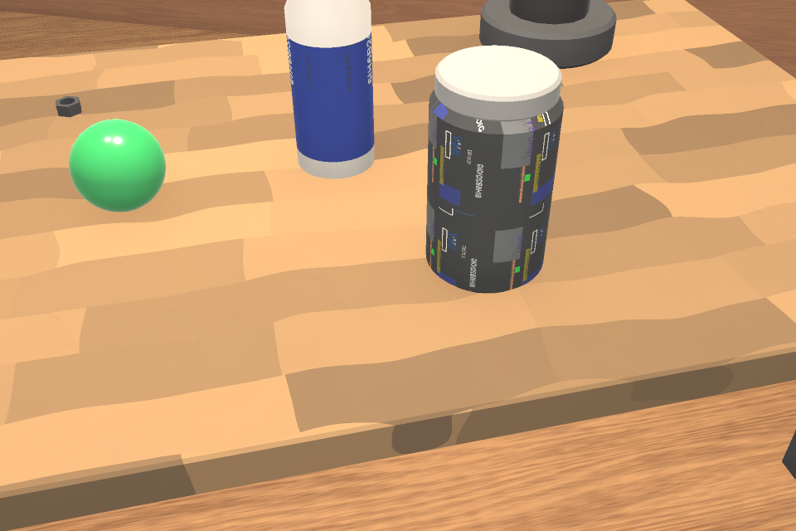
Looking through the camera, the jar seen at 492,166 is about 46 cm away.
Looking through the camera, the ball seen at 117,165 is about 56 cm away.
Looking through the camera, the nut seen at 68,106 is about 71 cm away.
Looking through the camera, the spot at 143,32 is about 320 cm away.
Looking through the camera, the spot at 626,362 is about 47 cm away.
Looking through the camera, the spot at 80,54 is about 82 cm away.
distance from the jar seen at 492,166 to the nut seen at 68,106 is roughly 43 cm
